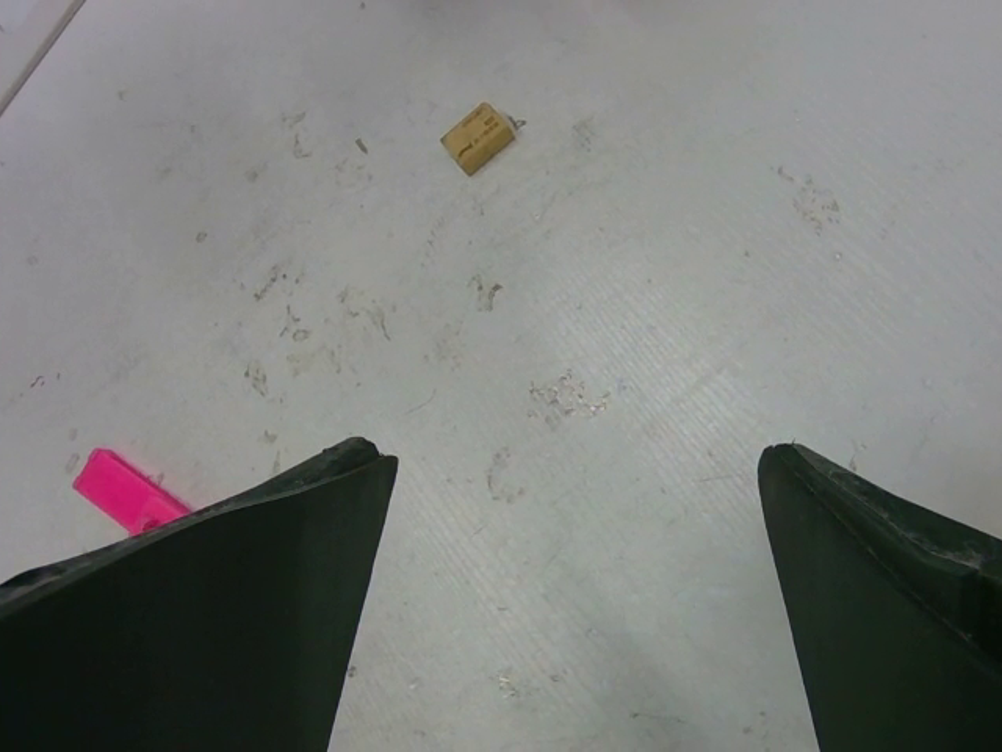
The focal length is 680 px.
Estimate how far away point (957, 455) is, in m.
0.271
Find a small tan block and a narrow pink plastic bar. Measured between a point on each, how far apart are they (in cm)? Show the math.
Small tan block: at (481, 133), depth ≈ 34.9 cm
Narrow pink plastic bar: at (113, 484), depth ≈ 35.8 cm
Offset in the image plane ≈ 26.9 cm
Depth offset = 35.8 - 34.9 = 0.9 cm
Total distance = sqrt(offset in the image plane^2 + depth offset^2) = sqrt(26.9^2 + 0.9^2) = 26.9 cm
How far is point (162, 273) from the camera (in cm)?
39.5
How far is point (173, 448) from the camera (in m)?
0.363
